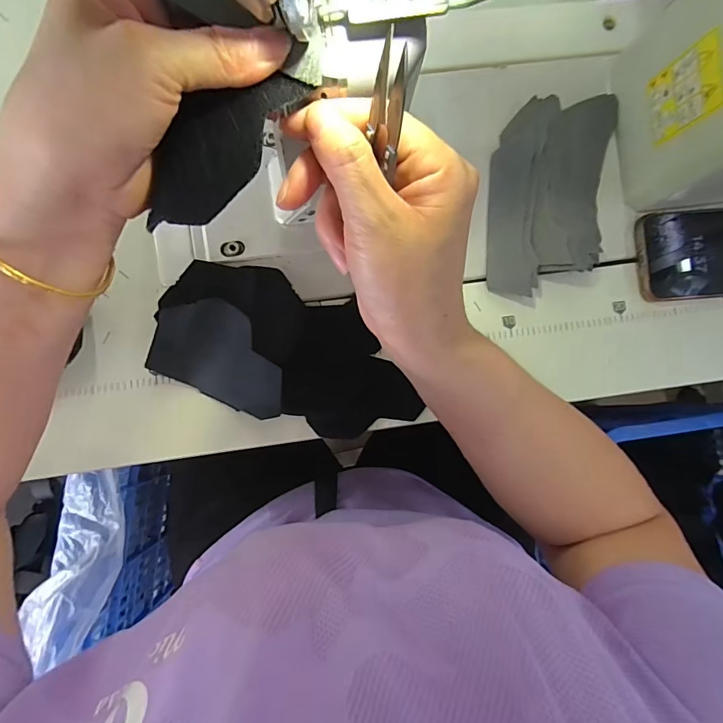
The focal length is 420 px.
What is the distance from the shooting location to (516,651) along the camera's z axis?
0.558 ft

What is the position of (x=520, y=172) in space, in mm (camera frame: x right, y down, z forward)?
(133, -158, 355)

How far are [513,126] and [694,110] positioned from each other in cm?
12.1

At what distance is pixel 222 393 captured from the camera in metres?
0.341

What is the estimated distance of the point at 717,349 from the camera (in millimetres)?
439

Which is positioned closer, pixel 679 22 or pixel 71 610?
pixel 679 22

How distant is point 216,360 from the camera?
0.344 meters

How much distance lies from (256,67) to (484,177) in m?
0.245

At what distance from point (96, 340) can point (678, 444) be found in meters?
0.973

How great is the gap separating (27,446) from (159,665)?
154 millimetres

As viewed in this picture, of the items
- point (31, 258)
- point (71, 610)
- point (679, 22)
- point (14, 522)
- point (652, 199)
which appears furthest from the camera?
point (14, 522)

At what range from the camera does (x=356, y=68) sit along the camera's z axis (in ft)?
0.598

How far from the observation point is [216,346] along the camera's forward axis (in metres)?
0.343

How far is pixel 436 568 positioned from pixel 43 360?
21.9 cm

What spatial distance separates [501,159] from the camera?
0.358 meters

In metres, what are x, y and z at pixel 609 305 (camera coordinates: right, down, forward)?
(0.217, -0.049, 0.371)

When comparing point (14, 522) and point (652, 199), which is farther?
point (14, 522)

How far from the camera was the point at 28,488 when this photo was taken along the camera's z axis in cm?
63.7

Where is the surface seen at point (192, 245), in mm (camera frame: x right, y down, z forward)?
(-138, -95, 346)

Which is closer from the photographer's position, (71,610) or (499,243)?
(499,243)

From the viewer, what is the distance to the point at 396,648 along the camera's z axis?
0.577 feet

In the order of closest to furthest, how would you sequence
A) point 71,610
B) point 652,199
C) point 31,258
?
point 31,258 < point 652,199 < point 71,610

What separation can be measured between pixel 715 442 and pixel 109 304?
99.5 cm
